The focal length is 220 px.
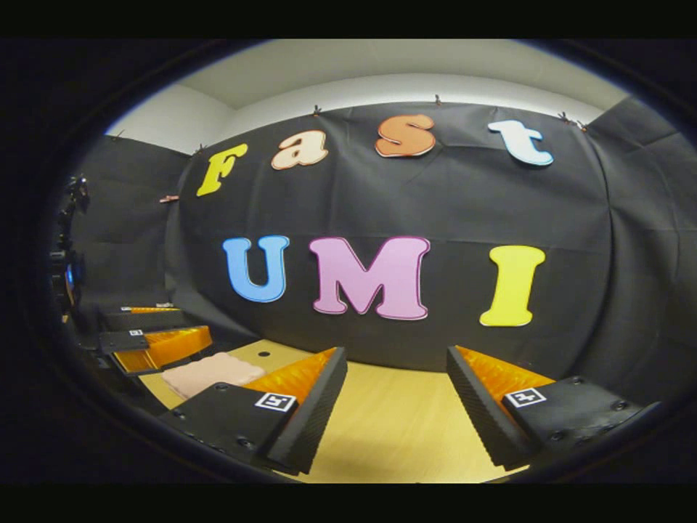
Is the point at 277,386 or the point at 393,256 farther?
the point at 393,256

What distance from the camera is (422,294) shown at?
0.578m

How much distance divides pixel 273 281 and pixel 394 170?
0.598 m

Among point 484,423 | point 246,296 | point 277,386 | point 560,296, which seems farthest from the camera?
point 246,296

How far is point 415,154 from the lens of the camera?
54.9 cm

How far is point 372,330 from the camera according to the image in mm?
656

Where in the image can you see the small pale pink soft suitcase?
(209, 372)

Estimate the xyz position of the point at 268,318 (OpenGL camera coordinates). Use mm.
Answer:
(-344, -255, -839)

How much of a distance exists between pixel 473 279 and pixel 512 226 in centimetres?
20.2

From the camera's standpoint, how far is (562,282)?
0.394 m

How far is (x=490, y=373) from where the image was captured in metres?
0.084

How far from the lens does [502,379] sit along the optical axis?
2.93 inches

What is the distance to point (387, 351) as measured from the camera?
0.649 meters

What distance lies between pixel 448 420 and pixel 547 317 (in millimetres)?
456

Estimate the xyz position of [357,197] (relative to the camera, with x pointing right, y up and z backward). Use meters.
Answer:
(0.020, 0.213, -0.625)

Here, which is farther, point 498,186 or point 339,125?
point 339,125

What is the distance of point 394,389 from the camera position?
1.859 feet

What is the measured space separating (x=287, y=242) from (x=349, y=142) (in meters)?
0.442
